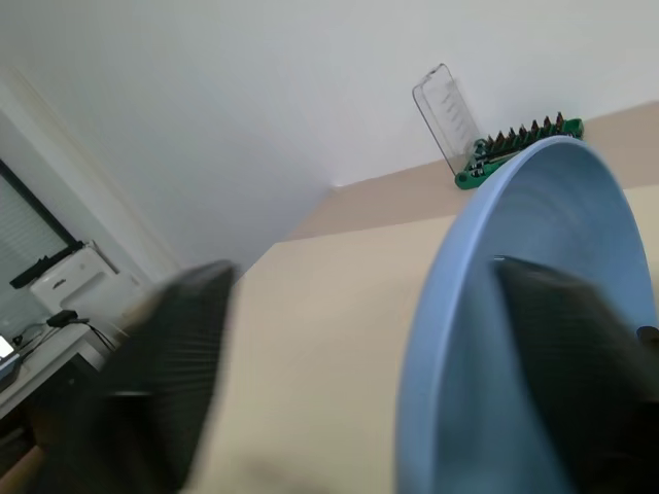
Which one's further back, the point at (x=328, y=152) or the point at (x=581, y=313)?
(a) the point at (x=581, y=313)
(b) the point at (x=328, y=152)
b
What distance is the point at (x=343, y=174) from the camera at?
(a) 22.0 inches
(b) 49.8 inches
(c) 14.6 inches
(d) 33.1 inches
d
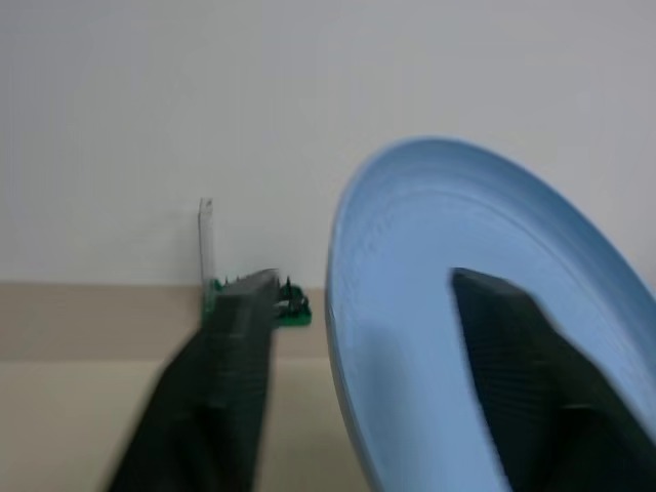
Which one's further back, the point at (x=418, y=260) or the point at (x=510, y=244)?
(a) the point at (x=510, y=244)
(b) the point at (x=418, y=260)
a
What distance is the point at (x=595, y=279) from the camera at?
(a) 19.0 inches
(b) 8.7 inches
b
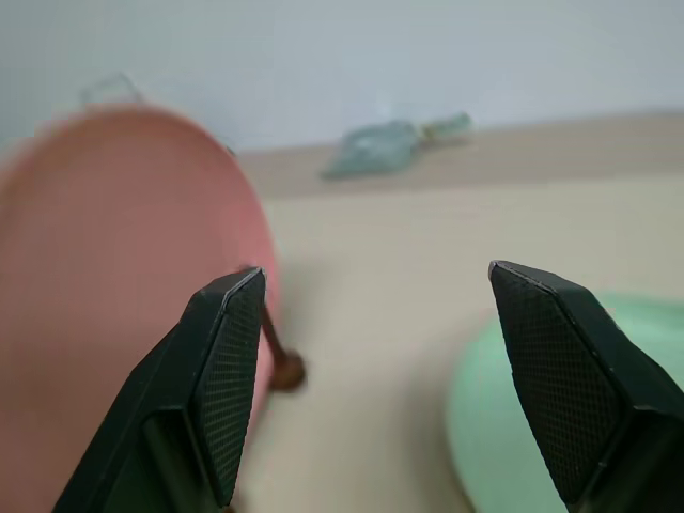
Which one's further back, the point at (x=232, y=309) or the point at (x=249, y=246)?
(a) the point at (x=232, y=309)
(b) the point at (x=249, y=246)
b
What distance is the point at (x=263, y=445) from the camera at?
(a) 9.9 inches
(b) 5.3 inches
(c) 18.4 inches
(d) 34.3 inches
a
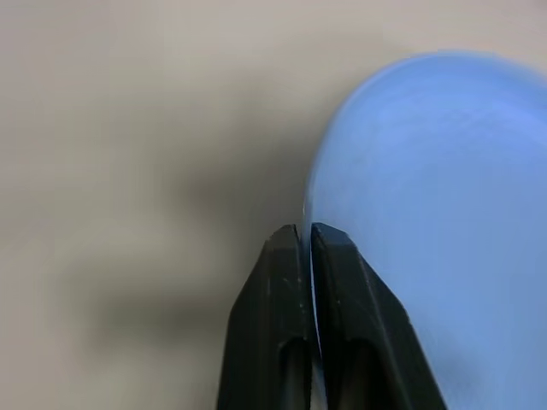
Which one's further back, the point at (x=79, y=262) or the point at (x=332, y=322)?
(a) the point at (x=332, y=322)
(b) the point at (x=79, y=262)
b
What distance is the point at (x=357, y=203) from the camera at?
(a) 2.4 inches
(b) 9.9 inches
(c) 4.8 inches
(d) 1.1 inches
c
